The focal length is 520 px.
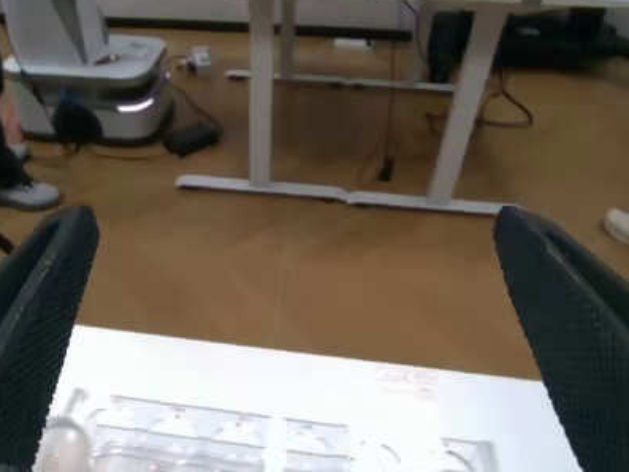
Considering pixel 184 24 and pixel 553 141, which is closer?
pixel 553 141

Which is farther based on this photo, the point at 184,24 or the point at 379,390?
the point at 184,24

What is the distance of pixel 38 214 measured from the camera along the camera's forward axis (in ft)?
5.219

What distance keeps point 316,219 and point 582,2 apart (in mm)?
888

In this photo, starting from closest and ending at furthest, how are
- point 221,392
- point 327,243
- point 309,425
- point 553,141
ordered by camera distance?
point 309,425
point 221,392
point 327,243
point 553,141

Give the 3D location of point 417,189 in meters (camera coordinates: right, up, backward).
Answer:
(0.356, 0.164, -1.860)

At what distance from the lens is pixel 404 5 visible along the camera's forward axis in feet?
9.510

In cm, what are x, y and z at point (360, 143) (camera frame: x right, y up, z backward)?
(17.7, 36.7, -208.0)

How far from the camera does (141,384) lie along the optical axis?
37.7cm

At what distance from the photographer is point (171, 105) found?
2148mm

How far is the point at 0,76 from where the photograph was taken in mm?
1400

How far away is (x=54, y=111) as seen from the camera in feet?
6.075

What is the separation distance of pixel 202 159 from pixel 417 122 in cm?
93.1

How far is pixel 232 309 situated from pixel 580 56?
90.45 inches

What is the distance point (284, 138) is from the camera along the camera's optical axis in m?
2.065

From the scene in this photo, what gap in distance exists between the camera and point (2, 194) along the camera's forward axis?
1566 mm

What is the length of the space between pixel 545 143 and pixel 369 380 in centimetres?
203.6

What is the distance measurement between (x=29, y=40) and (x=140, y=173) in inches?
23.85

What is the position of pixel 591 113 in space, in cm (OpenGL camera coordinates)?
(121.2, 54.0, -240.7)

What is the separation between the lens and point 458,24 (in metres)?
2.527

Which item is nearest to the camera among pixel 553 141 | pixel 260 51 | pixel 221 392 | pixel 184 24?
pixel 221 392

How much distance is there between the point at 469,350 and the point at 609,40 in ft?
6.707
